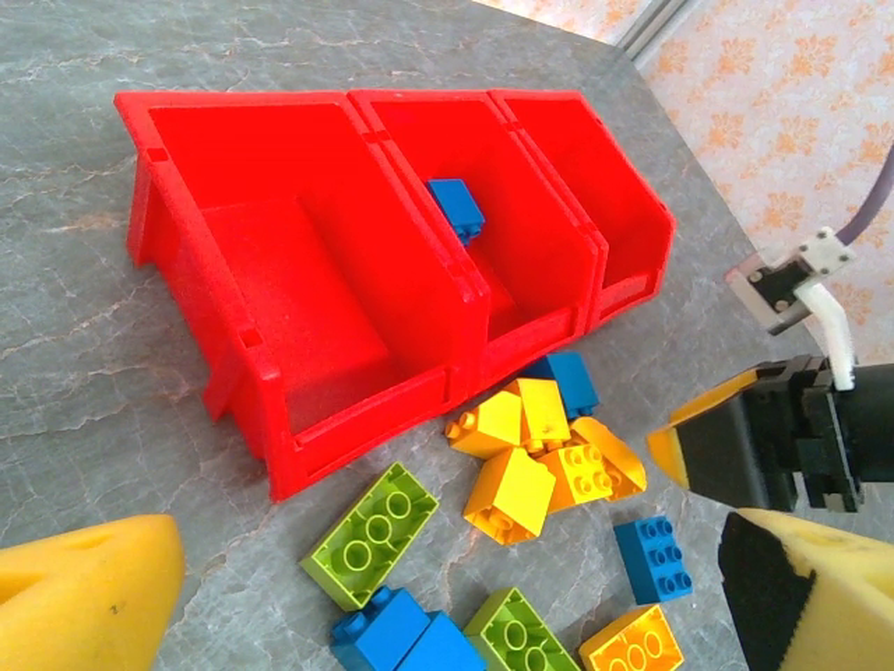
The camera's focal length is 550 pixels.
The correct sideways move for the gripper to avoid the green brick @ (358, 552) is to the right.
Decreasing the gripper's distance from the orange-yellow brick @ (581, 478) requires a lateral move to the right.
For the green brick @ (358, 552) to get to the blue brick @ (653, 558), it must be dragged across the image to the right.
